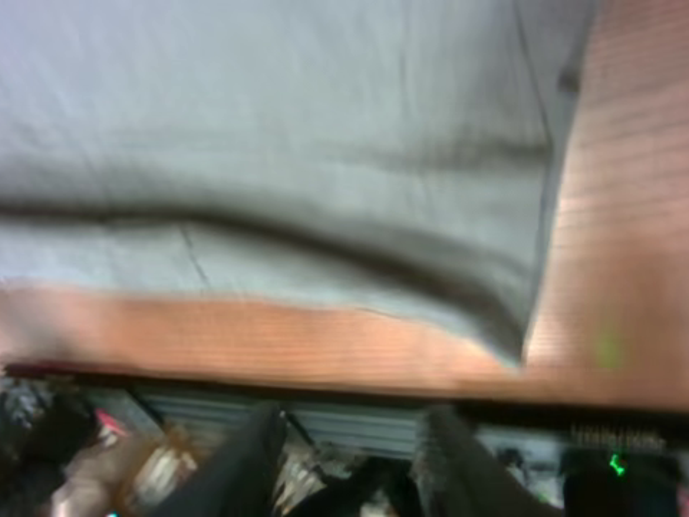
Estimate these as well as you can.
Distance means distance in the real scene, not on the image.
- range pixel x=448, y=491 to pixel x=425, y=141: 15 cm
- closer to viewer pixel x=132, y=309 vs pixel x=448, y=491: pixel x=448, y=491
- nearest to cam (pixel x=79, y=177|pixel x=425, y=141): pixel x=425, y=141
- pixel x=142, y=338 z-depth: 41 cm
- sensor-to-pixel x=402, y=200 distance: 23 cm
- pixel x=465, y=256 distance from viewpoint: 24 cm
